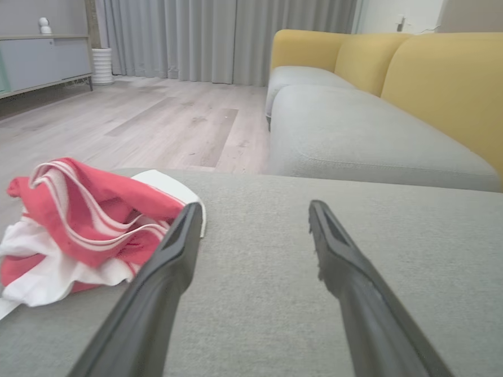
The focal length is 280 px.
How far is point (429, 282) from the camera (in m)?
0.266
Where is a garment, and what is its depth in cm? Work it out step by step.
Position in the image: (82, 240)
Edges: (55, 160), (94, 287)
Apparent span = sqrt((94 - 55)^2 + (287 - 160)^2) = 133 px
True span: about 11.5 cm
Distance = focal length * true span / apparent span = 280 * 11.5 / 133 = 24.2 cm
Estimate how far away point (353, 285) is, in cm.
7.0
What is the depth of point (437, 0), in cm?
162.0
